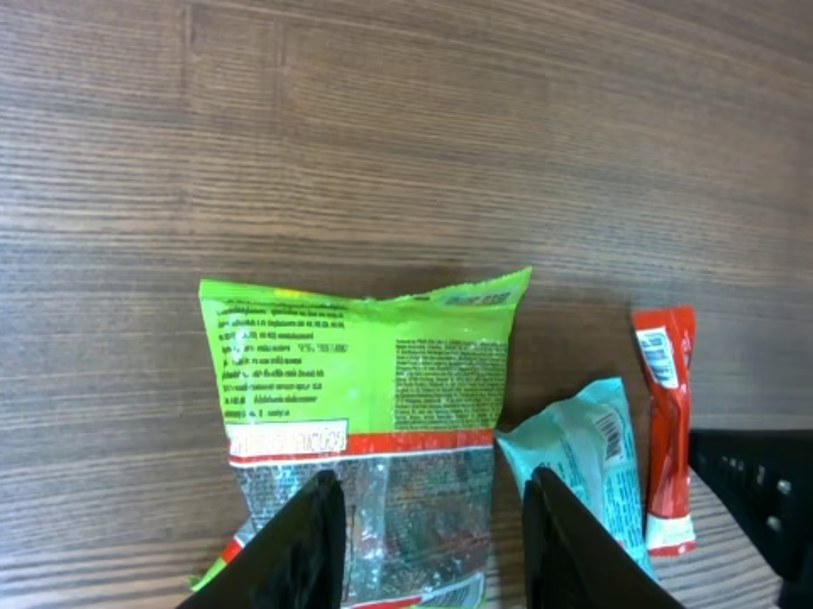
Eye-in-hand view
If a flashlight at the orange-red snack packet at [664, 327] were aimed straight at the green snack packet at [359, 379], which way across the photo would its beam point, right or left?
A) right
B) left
B
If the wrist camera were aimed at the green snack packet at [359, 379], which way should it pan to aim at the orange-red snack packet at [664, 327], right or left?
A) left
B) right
B
